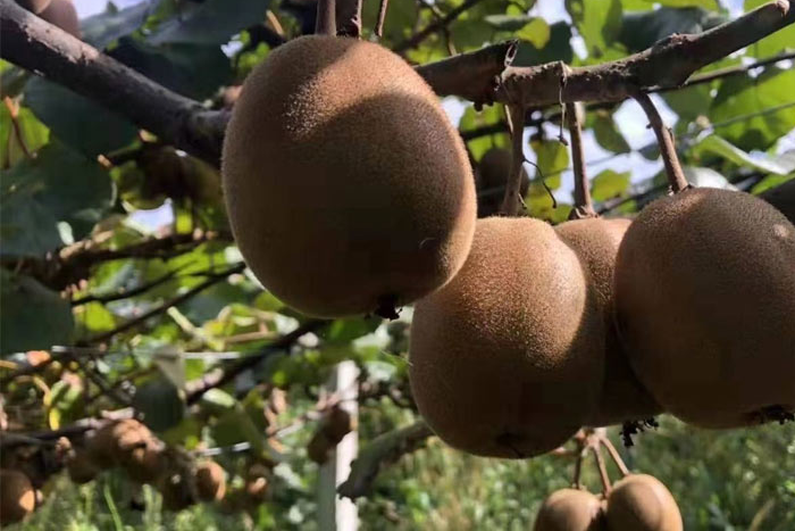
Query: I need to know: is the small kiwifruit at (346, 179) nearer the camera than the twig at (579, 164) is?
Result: yes
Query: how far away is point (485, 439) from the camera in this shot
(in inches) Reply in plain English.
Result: Somewhere near 16.4 inches.
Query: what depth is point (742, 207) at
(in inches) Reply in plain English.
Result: The camera is 16.5 inches from point (742, 207).
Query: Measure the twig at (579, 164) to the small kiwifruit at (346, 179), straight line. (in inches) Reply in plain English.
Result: I'd say 4.9 inches.
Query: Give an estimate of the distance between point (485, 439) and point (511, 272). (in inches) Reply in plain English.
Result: 2.0 inches
